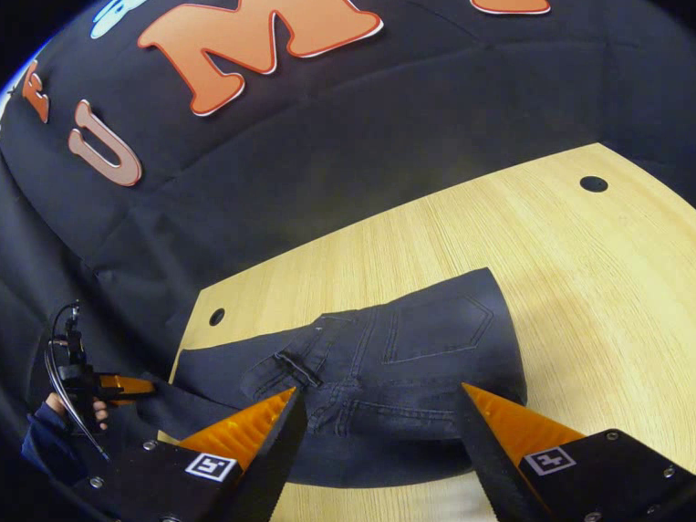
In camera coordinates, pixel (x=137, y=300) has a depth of 810 millimetres.
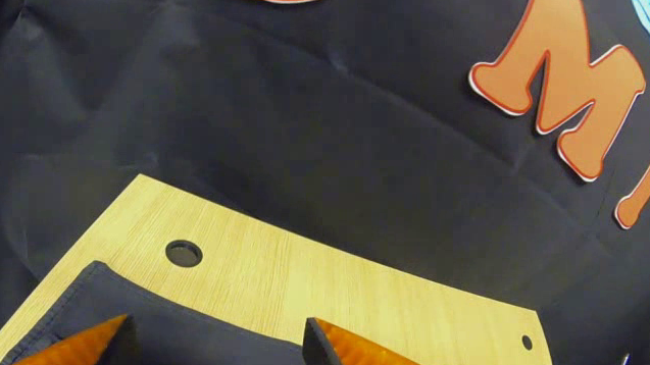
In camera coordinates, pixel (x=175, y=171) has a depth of 494 millimetres.
